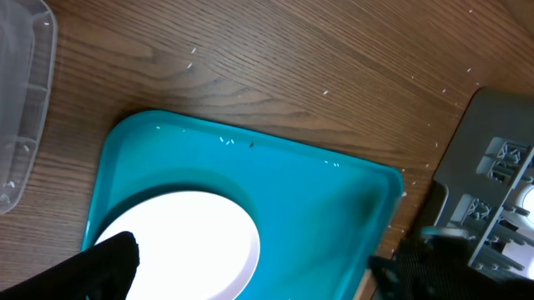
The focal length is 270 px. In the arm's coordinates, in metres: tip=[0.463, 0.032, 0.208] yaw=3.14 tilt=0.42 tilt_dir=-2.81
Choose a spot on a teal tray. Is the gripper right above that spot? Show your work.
Teal tray: pixel (318, 196)
Spot straight below the gripper: (188, 125)
Gap right in the image ~ 0.165 m
Gap up in the image ~ -0.116 m
Image right, in the arm's axes = (cos(yaw), sin(yaw)) = (cos(3.14), sin(3.14)) = (-1.000, 0.002)
Image up, in the arm's axes = (-sin(yaw), cos(yaw)) = (-0.002, -1.000)
Move = gap right * image right + gap up * image up = 0.165 * (-1.000, 0.002) + (-0.116) * (-0.002, -1.000) = (-0.165, 0.116) m
Target = tip + move = (0.463, 0.032) + (-0.165, 0.116) = (0.298, 0.148) m
Distance to move = sqrt((-0.165)**2 + 0.116**2) = 0.202 m
Lined up (within 0.02 m)? 0.202 >= 0.02, so no
